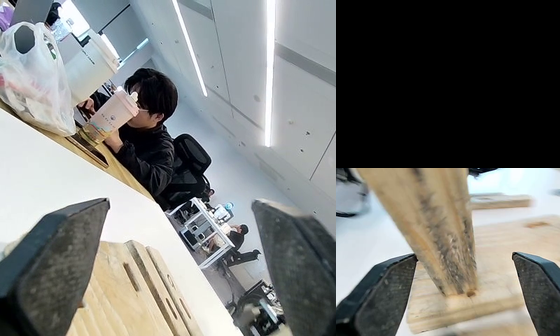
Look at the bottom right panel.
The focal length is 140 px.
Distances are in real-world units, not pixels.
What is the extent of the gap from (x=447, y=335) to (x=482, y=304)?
0.042 meters

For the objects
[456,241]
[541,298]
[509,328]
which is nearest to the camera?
[541,298]

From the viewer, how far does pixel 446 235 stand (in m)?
0.090

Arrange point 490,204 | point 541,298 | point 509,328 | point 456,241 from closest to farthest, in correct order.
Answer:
1. point 541,298
2. point 456,241
3. point 509,328
4. point 490,204

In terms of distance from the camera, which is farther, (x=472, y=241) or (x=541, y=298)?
(x=472, y=241)

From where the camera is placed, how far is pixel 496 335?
126mm

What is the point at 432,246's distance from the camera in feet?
0.296

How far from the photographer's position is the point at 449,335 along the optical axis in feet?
0.430

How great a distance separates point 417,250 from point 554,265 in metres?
0.075

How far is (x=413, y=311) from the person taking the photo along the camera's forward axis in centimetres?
13.7

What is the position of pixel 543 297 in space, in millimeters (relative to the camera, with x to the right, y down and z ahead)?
(44, 21, 61)

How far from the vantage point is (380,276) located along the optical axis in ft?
0.217

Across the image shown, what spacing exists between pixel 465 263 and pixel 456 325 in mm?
66

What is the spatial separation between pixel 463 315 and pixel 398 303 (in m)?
0.075

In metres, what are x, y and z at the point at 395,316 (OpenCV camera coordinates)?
(-0.026, 0.032, 0.074)

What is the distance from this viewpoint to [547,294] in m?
0.058

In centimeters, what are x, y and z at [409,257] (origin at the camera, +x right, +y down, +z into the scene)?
(-2.3, 0.4, 9.0)

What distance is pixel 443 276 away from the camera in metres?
0.113

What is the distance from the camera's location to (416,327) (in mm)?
135

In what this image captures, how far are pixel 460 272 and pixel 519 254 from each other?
0.046 meters

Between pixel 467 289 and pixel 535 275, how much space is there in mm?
72

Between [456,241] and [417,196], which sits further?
[456,241]

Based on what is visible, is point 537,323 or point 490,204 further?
point 490,204
